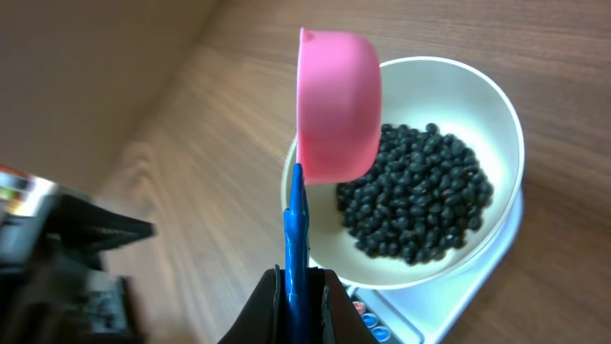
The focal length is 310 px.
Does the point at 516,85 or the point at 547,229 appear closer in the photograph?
the point at 547,229

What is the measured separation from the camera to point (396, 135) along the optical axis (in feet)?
0.896

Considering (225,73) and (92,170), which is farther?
(92,170)

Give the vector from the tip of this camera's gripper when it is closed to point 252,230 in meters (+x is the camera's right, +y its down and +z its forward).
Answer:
(-0.066, 0.044, 0.318)

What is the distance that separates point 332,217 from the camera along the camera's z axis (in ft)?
0.912

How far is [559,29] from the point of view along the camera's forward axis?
0.880 feet

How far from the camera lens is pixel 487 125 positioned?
0.694 ft

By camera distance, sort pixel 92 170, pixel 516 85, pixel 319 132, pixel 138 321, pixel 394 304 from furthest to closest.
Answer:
pixel 92 170, pixel 138 321, pixel 516 85, pixel 394 304, pixel 319 132

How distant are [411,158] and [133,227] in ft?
0.793

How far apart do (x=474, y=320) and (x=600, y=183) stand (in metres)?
0.131

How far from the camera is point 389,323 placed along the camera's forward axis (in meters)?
0.247

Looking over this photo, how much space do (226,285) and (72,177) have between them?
678mm

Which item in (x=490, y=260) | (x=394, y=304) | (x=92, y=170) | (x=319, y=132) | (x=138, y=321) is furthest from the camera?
(x=92, y=170)

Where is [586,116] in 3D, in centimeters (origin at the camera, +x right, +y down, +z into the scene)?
(21.7, -4.2, 23.4)

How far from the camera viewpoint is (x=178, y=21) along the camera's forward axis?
30.91 inches

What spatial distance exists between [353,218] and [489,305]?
0.119m

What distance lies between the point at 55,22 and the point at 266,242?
2.291 ft

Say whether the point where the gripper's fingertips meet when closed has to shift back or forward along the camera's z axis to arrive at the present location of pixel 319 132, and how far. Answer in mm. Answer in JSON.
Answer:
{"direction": "forward", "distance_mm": 33}

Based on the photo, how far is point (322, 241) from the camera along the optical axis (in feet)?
0.815

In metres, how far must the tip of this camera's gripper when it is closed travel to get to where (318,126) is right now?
0.062

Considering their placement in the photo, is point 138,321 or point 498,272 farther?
point 138,321

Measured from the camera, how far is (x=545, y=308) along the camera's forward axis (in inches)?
8.22

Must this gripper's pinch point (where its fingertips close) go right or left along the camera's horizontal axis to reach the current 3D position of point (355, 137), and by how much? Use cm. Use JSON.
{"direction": "right", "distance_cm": 2.2}

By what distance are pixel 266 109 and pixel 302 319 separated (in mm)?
447

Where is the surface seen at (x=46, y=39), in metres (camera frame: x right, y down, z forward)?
(-0.560, -0.288, 0.670)

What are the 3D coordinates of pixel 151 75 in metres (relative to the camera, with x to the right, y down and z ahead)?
(-0.398, -0.252, 0.812)

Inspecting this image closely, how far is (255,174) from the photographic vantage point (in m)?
0.453
